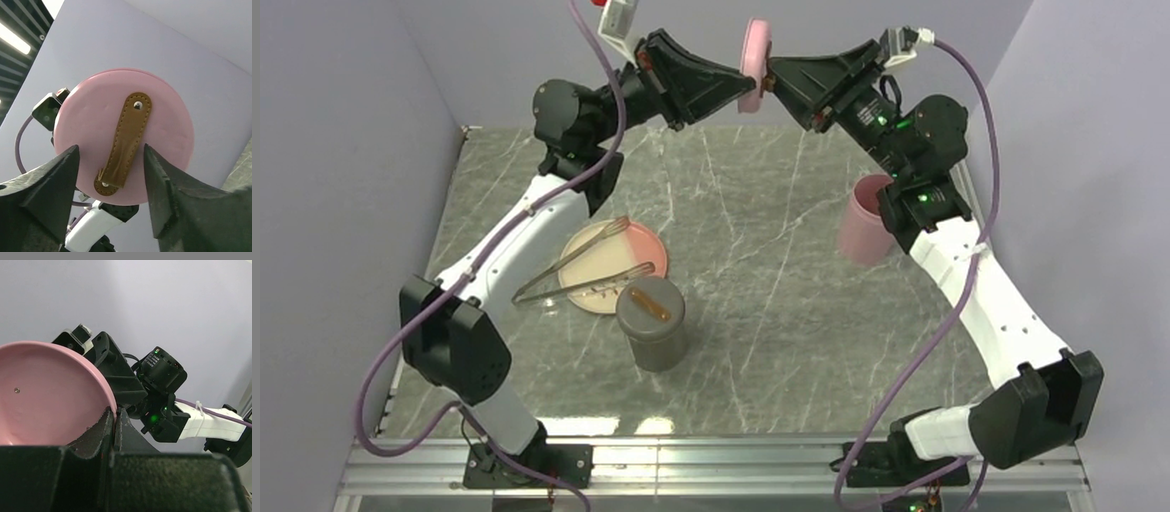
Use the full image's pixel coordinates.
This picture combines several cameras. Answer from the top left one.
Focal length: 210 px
### gripper aperture needed for the brown leather strap located at column 127, row 136? Tell me briefly.
Looks like 0.019 m.

### what is distance of the brown leather strap located at column 127, row 136 to the camera
Tell me briefly.
That's 0.151 m.

### length the brown leather strap located at column 127, row 136 please
Tell me briefly.
About 0.086 m, I think.

